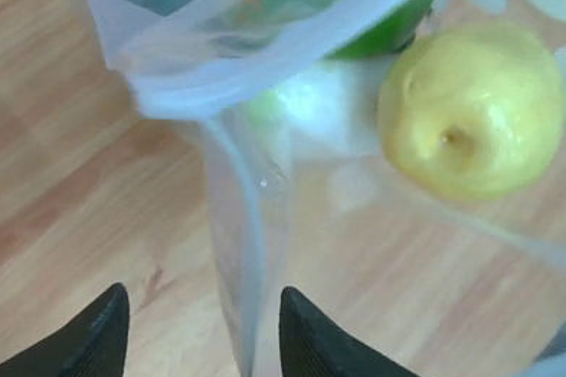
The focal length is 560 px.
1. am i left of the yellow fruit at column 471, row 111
Yes.
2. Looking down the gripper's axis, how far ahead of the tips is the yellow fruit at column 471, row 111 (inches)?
~4.5 inches.
